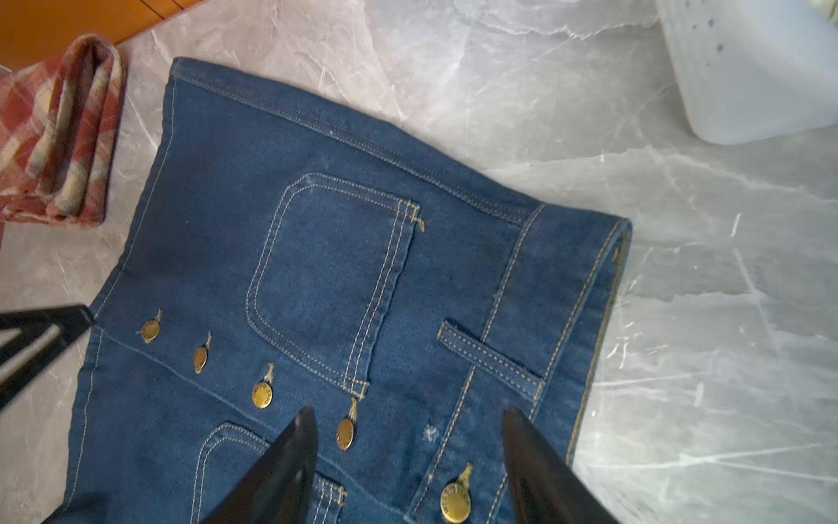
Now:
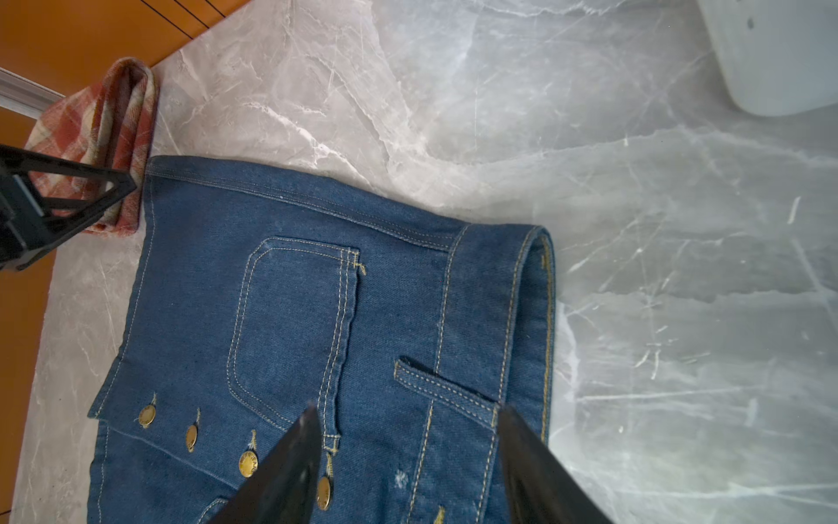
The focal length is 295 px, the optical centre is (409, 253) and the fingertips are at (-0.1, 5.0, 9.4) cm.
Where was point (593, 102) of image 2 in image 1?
[574, 120]
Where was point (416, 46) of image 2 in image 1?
[410, 52]
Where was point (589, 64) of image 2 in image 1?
[571, 84]
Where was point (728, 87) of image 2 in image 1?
[687, 115]
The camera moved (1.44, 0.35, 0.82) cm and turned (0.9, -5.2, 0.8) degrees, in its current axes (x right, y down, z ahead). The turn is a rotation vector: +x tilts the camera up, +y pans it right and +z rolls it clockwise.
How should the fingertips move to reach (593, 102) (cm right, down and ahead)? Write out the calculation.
In image 1: (574, 120)
Lens distortion: small
Corrected for the turn = (574, 120) rotated by (-0.9, 5.2, -0.8) degrees = (608, 116)
Parallax in x = 608 - 593 = 15 px
Pixels from centre = 608 - 409 = 199 px
Depth = (focal length * move right - pixels from centre * move ahead) / parallax = (295 * 1.44 - 199 * 0.82) / 15 = (424.8 - 163.18) / 15 = 261.62 / 15 = 17.4 cm
Right of the camera: about 10.8 cm
Down from the camera: about -8.4 cm
From the fingertips = (right, down, depth) - fingertips = (10.8, -8.4, 17.4) - (-0.1, 5.0, 9.4) = (10.9, -13.4, 8.0) cm
Between the fingers? no
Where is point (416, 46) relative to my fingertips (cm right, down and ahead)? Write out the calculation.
In image 1: (410, 52)
Lens distortion: small
Corrected for the turn = (410, 52) rotated by (-0.9, 5.2, -0.8) degrees = (434, 58)
Parallax in x = 434 - 416 = 18 px
Pixels from centre = 434 - 409 = 25 px
Depth = (focal length * move right - pixels from centre * move ahead) / parallax = (295 * 1.44 - 25 * 0.82) / 18 = (424.8 - 20.5) / 18 = 404.3 / 18 = 22.5 cm
Right of the camera: about 0.5 cm
Down from the camera: about -14.8 cm
From the fingertips = (right, down, depth) - fingertips = (0.5, -14.8, 22.5) - (-0.1, 5.0, 9.4) = (0.6, -19.8, 13.1) cm
Between the fingers? no
